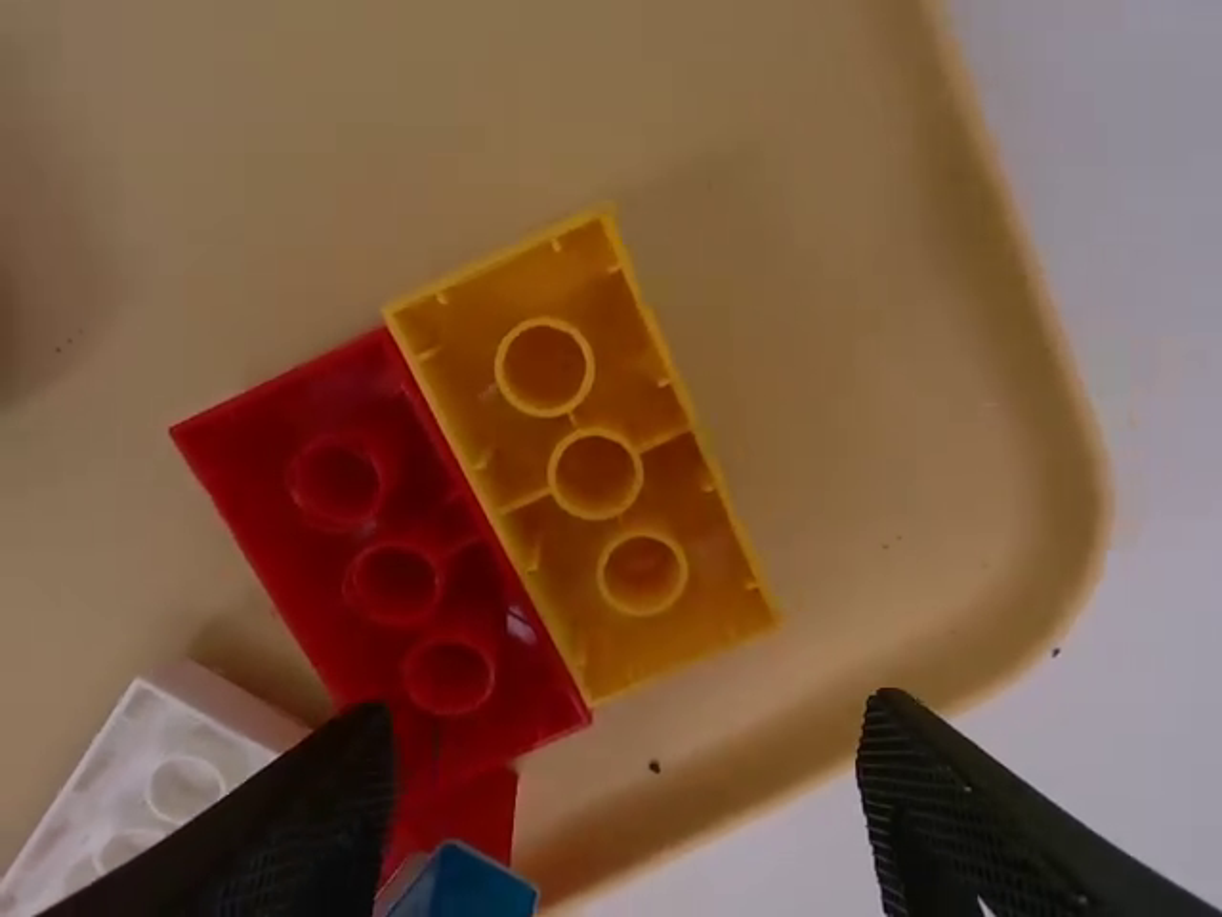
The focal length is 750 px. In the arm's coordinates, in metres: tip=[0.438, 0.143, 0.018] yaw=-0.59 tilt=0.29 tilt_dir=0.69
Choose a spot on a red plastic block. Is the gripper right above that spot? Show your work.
Red plastic block: pixel (354, 516)
Where the gripper would land: (620, 673)
Gap right in the picture ≈ -0.037 m
Gap up in the picture ≈ 0.025 m
Picture right, in the arm's axes = (cos(yaw), sin(yaw)) = (cos(-0.59), sin(-0.59)) = (0.831, -0.556)
Picture up, in the arm's axes = (-sin(yaw), cos(yaw)) = (0.556, 0.831)
Move = gap right × picture right + gap up × picture up = -0.037 × (0.831, -0.556) + 0.025 × (0.556, 0.831) = (-0.017, 0.041) m
Goal = tip + move = (0.438, 0.143) + (-0.017, 0.041) = (0.421, 0.184) m
Length of the move = √((-0.017)² + 0.041²) = 0.044 m
Lined up (within 0.02 m)? 0.044 ≥ 0.02, so no
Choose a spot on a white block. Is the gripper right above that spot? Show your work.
White block: pixel (184, 734)
Where the gripper would land: (620, 673)
Gap right in the picture ≈ -0.072 m
Gap up in the picture ≈ -0.015 m
Picture right, in the arm's axes = (cos(yaw), sin(yaw)) = (cos(-0.59), sin(-0.59)) = (0.831, -0.556)
Picture up, in the arm's axes = (-sin(yaw), cos(yaw)) = (0.556, 0.831)
Move = gap right × picture right + gap up × picture up = -0.072 × (0.831, -0.556) + (-0.015) × (0.556, 0.831) = (-0.068, 0.028) m
Goal = tip + move = (0.438, 0.143) + (-0.068, 0.028) = (0.370, 0.171) m
Length of the move = √((-0.068)² + 0.028²) = 0.074 m
Lined up (within 0.02 m)? 0.074 ≥ 0.02, so no
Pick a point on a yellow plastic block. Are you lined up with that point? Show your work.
Yellow plastic block: pixel (537, 354)
Where the gripper would land: (620, 673)
Gap right in the picture ≈ -0.011 m
Gap up in the picture ≈ 0.048 m
Picture right, in the arm's axes = (cos(yaw), sin(yaw)) = (cos(-0.59), sin(-0.59)) = (0.831, -0.556)
Picture up, in the arm's axes = (-sin(yaw), cos(yaw)) = (0.556, 0.831)
Move = gap right × picture right + gap up × picture up = -0.011 × (0.831, -0.556) + 0.048 × (0.556, 0.831) = (0.018, 0.046) m
Goal = tip + move = (0.438, 0.143) + (0.018, 0.046) = (0.456, 0.189) m
Length of the move = √(0.018² + 0.046²) = 0.049 m
Lined up (within 0.02 m)? 0.049 ≥ 0.02, so no
